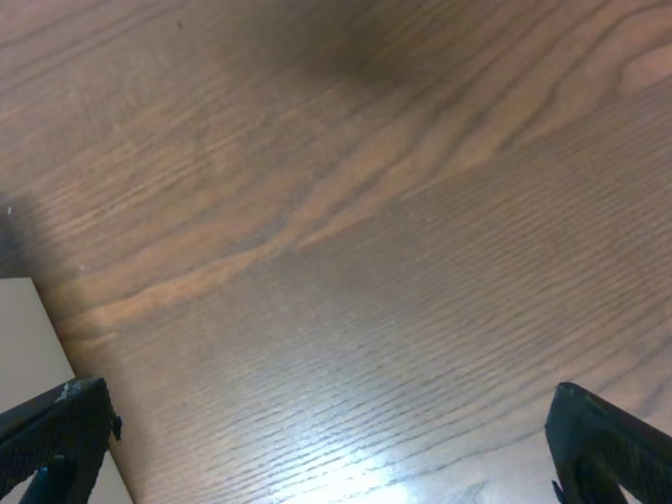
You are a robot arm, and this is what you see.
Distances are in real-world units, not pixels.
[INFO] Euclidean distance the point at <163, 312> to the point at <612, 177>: 302mm
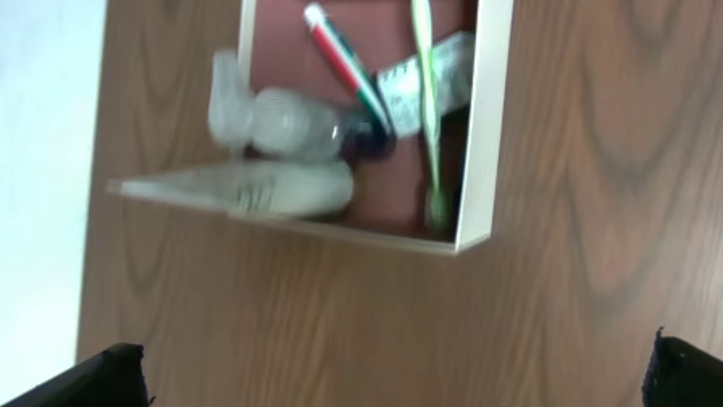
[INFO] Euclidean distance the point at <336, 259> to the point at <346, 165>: 99mm
